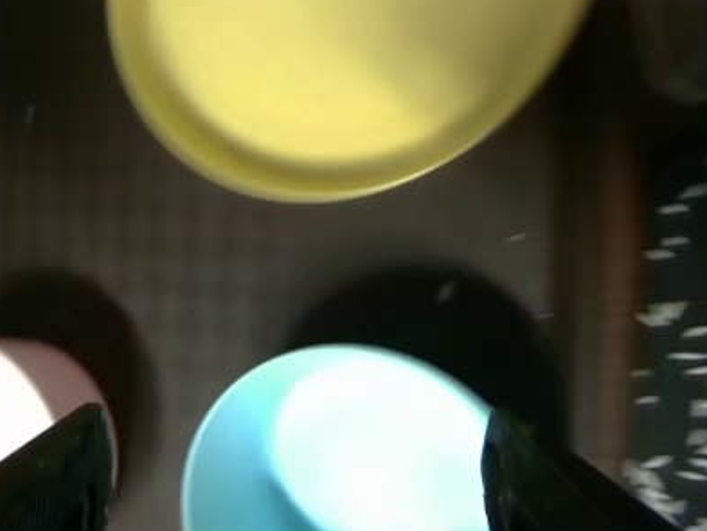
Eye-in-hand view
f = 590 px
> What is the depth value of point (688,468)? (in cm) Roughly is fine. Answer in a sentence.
Point (688,468) sits 21 cm from the camera.
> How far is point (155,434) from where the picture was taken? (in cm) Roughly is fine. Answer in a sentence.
Looking through the camera, point (155,434) is about 26 cm away.
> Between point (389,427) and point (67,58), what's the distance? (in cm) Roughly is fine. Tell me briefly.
Straight-line distance, point (389,427) to point (67,58): 22 cm.
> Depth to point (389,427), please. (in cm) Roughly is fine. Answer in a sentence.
Seen from the camera, point (389,427) lies at a depth of 23 cm.
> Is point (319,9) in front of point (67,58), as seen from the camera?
yes
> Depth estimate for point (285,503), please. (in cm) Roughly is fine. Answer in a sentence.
Point (285,503) lies at roughly 24 cm from the camera.
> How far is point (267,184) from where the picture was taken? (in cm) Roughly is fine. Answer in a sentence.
Looking through the camera, point (267,184) is about 23 cm away.
